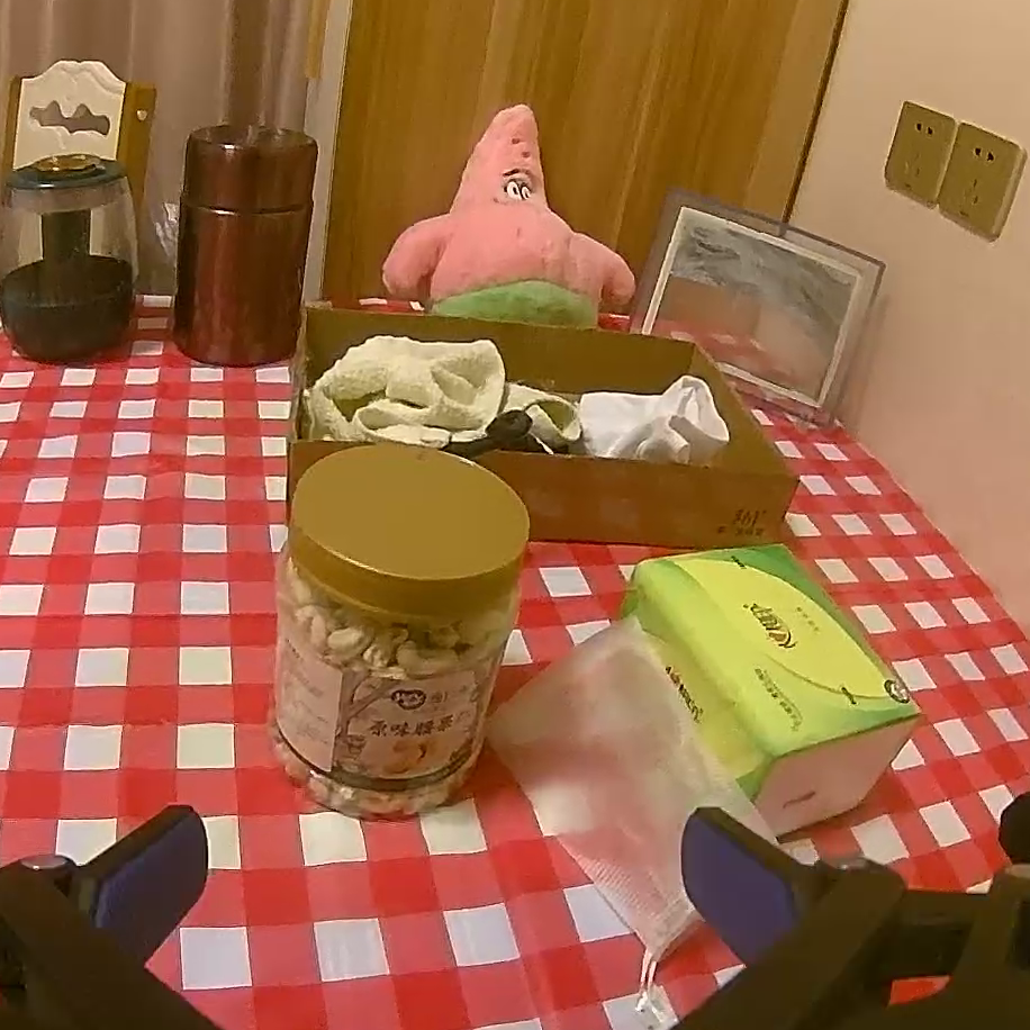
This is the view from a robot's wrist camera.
**Question:** Numbering the items starting from the image's right edge, which gets number 1, the brown canister or the pink star plush?
**Answer:** The pink star plush.

**Question:** Does moving the green tissue pack a short way to the left in the image take it farther from the brown canister?
**Answer:** No.

**Question:** Suppose each object is pasted where the other one was. Is the green tissue pack now to the left or right of the nut jar?
**Answer:** Left.

**Question:** If fog creeps into the image from the top edge, which of the nut jar or the pink star plush is swallowed first?
**Answer:** The pink star plush.

**Question:** If a background remover erased everything farther away than the nearer of the green tissue pack and the pink star plush, would the green tissue pack be erased?
**Answer:** No.

